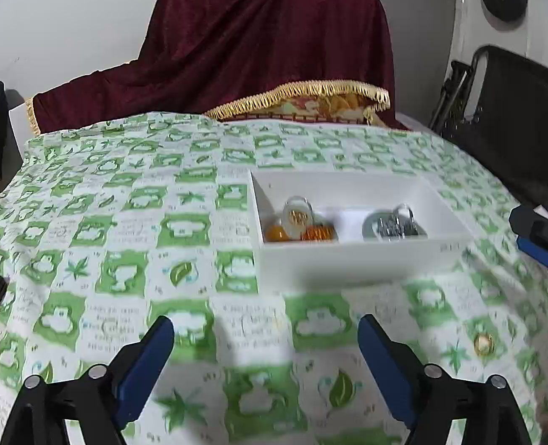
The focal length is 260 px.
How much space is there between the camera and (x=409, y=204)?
10.29 inches

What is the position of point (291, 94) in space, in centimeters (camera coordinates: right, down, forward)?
(3.3, -24.4, 44.8)

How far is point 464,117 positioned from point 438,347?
854 millimetres

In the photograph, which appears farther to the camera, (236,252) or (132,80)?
(132,80)

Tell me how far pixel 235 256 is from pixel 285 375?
0.097 metres

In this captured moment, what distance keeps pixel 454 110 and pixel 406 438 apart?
909 mm

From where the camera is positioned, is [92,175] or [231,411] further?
[92,175]

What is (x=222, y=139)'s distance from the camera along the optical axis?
0.373 m

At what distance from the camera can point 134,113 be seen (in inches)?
14.74

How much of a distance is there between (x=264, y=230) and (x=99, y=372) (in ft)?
0.576

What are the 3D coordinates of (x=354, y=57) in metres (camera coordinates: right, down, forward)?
(0.153, -0.316, 0.401)

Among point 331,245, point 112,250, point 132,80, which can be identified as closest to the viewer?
point 331,245

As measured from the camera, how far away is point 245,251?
0.202 metres

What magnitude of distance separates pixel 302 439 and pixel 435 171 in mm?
426

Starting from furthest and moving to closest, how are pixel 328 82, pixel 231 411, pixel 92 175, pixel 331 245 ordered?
pixel 328 82 > pixel 92 175 > pixel 331 245 > pixel 231 411

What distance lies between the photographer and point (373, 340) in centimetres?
8.9

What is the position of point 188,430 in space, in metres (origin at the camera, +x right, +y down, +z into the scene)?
(-0.044, 0.106, 0.096)

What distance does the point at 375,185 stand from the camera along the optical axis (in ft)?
0.797

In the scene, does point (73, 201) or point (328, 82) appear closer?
point (73, 201)

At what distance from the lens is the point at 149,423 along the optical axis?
94 millimetres

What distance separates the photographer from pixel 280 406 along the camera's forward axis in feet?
0.371

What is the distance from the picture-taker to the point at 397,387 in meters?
0.064

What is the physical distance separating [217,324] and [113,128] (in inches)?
16.11
